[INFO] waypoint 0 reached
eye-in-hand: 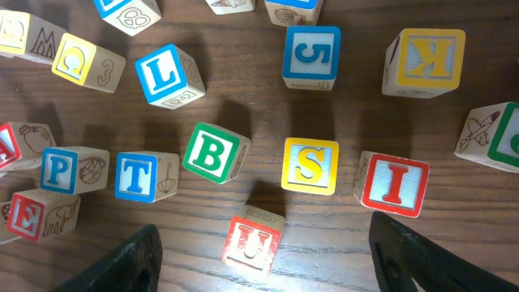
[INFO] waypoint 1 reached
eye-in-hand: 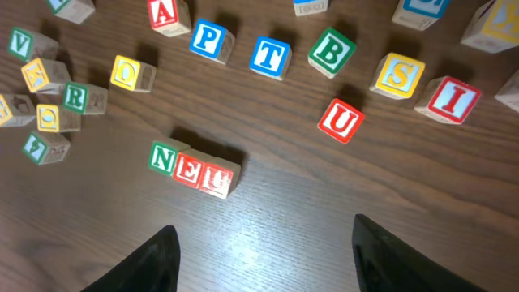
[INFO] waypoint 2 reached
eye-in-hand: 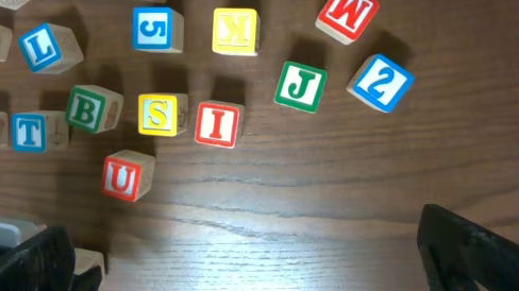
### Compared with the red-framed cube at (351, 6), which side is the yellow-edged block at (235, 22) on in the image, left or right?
left

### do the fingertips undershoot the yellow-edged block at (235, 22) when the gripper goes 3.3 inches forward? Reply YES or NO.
YES.

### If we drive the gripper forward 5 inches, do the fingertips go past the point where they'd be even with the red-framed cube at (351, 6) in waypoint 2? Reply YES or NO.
NO.

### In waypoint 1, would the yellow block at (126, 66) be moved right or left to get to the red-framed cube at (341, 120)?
right

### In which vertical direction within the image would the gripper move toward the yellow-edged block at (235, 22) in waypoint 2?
up

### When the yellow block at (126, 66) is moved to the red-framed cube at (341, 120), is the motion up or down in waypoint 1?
down

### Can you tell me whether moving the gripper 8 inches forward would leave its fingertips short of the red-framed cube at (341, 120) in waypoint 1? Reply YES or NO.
NO.

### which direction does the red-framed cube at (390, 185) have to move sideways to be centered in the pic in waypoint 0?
left

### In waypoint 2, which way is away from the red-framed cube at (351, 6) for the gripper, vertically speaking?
down

